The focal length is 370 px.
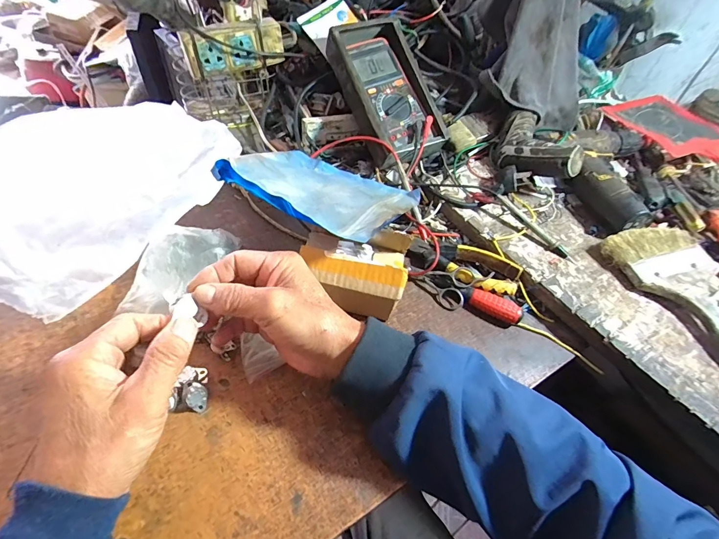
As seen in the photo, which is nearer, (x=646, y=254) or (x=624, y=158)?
(x=646, y=254)

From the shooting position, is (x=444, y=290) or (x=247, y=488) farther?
(x=444, y=290)

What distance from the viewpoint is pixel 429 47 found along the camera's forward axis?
805 millimetres

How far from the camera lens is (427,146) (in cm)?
54.6

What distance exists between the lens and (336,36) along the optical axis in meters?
0.53

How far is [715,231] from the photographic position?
1.551 feet

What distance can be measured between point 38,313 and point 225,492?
0.752 feet

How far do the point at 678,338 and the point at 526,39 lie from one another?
0.47 metres

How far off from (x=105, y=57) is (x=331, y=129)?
1.73 meters

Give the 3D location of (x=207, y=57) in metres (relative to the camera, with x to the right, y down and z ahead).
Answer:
(-0.207, -0.289, 0.501)

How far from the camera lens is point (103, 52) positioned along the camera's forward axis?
1.69m

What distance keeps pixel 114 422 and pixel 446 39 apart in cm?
82.3

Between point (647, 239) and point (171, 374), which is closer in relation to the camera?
point (171, 374)

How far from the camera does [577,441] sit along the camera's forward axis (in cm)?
27.5

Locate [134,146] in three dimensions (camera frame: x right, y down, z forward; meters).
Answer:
(-0.260, -0.142, 0.424)

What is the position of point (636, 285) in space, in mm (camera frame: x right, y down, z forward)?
(329, 19, 436)

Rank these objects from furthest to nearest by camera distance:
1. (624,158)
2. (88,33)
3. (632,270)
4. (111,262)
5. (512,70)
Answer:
1. (88,33)
2. (624,158)
3. (512,70)
4. (632,270)
5. (111,262)

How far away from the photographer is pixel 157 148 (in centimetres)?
42.8

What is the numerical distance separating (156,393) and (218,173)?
0.24 meters

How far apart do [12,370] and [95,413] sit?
18.6 cm

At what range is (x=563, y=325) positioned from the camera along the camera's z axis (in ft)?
1.40

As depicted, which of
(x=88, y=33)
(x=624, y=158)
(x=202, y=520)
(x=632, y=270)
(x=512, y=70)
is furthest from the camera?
(x=88, y=33)

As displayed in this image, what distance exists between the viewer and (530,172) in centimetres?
52.0
